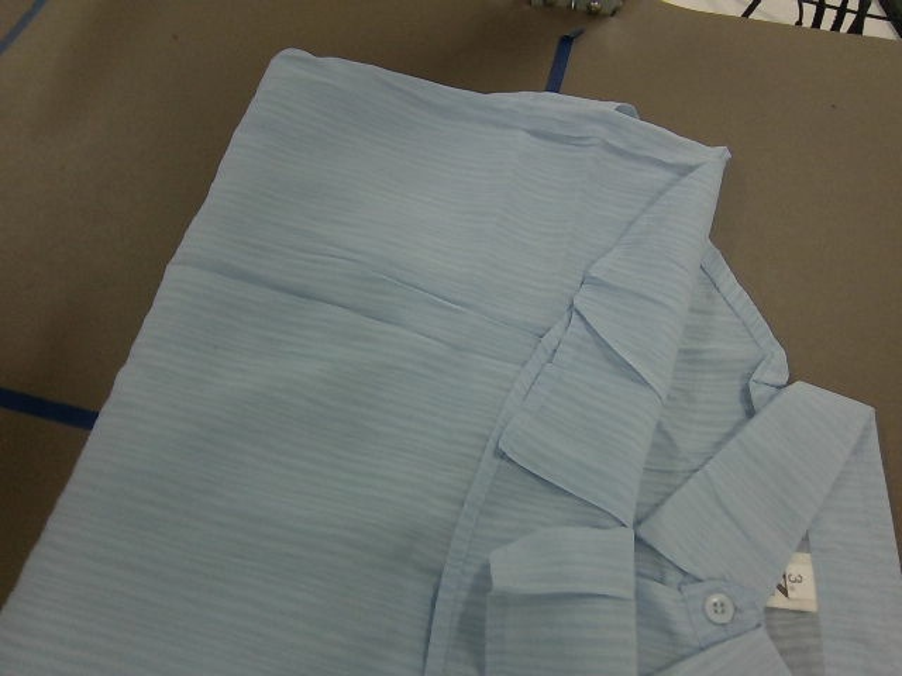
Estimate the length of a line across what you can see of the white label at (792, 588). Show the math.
Real size: about 2.3 cm
Edges: (792, 555), (792, 609)
Size in pixels = 609 - 555 = 54 px
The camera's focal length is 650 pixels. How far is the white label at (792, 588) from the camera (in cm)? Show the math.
Depth = focal length * real size / size in pixels = 650 * 2.3 / 54 = 27.7 cm
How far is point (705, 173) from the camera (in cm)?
40.8
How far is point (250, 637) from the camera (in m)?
0.280
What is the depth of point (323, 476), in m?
0.313
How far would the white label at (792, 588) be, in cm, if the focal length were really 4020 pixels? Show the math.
Depth = focal length * real size / size in pixels = 4020 * 2.3 / 54 = 171.2 cm
